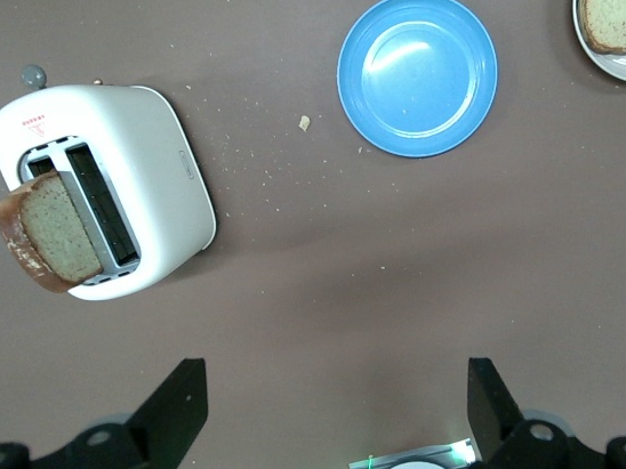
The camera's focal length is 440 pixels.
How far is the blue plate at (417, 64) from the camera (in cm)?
55.1
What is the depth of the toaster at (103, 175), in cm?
43.4
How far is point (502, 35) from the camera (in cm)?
56.2
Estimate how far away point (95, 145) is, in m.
0.43
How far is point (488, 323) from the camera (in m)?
0.64
